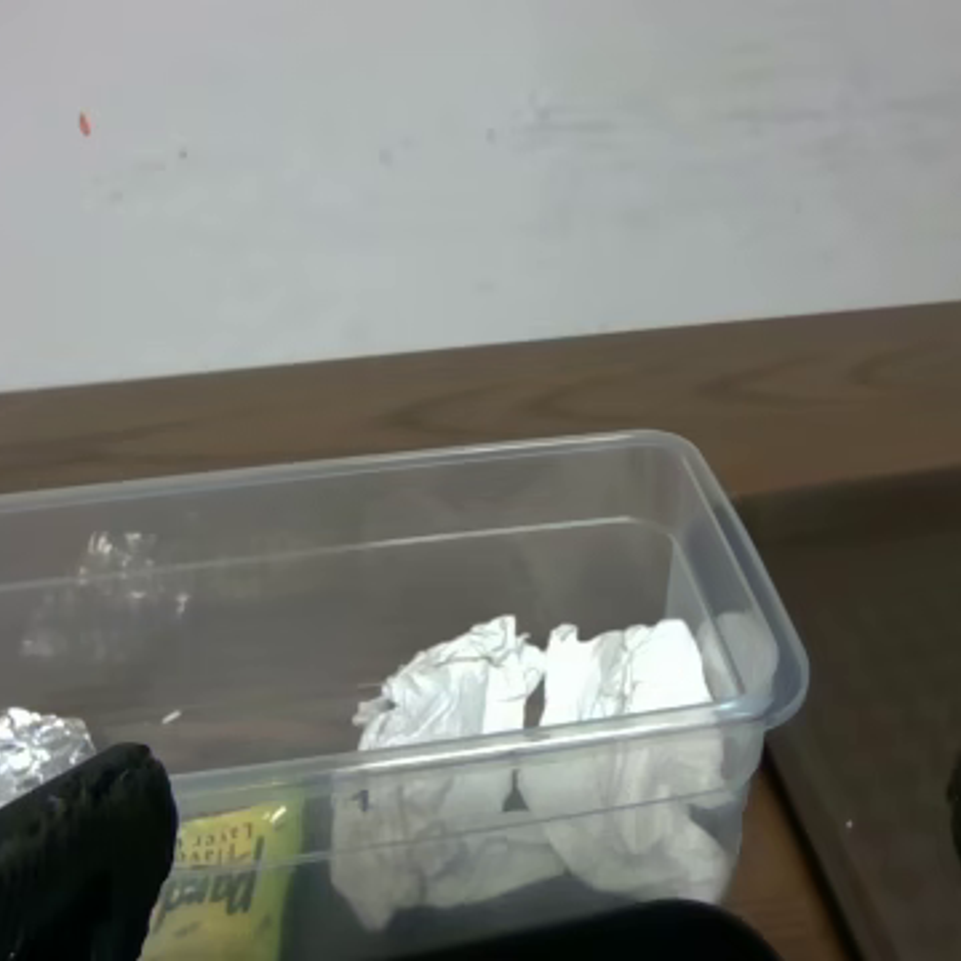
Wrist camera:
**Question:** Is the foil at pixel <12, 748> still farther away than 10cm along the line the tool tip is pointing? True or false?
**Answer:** True

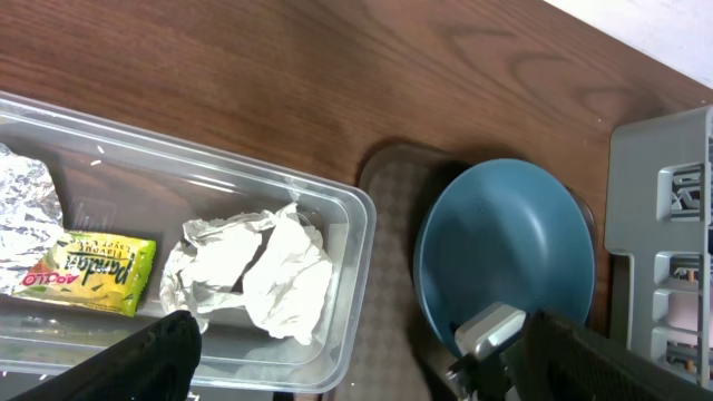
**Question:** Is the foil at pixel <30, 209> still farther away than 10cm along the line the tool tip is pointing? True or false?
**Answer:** True

